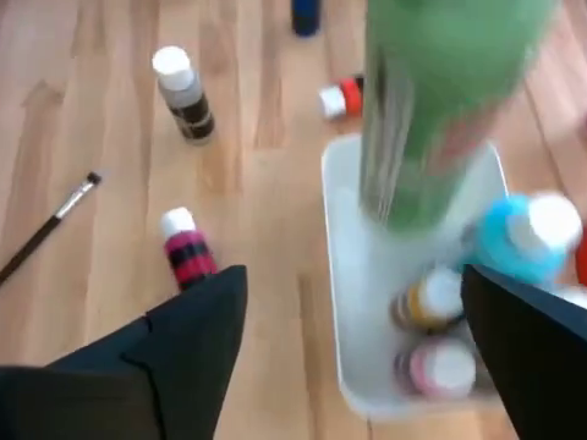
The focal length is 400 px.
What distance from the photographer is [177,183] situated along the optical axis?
384 mm

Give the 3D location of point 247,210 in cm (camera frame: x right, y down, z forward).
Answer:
(-4.1, -0.9, 37.2)

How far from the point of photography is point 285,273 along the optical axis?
1.147ft

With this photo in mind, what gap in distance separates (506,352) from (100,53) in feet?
1.604

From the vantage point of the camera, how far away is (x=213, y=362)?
0.083 metres

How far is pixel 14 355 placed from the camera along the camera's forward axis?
33.3 centimetres

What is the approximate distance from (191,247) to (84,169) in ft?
0.492

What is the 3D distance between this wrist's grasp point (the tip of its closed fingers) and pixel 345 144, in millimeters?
212

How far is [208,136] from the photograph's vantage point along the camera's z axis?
392mm

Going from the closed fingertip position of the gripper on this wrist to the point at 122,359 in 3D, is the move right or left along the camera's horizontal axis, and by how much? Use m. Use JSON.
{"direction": "left", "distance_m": 0.045}

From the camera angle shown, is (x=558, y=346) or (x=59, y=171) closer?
(x=558, y=346)

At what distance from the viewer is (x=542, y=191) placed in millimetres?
370

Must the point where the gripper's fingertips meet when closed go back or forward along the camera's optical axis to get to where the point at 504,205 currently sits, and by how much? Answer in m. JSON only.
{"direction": "forward", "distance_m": 0.103}

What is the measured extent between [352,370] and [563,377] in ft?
0.868

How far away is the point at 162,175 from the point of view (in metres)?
0.388

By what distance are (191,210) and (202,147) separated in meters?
0.068

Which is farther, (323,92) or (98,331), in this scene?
(323,92)

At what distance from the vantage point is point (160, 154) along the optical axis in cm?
39.6

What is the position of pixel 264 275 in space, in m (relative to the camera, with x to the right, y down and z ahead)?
(-0.024, 0.048, 0.350)

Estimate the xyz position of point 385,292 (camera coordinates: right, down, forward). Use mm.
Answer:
(80, 62, 337)

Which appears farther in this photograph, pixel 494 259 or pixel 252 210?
pixel 252 210

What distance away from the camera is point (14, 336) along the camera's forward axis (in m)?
0.338

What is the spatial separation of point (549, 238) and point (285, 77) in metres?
0.321

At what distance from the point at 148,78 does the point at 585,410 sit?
45.6 centimetres

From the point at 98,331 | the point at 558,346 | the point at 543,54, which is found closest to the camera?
the point at 558,346

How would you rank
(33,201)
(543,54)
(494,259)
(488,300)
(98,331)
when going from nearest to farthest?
(488,300), (494,259), (98,331), (33,201), (543,54)

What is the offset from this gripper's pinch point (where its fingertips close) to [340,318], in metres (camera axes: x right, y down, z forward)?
(0.020, 0.065, 0.223)
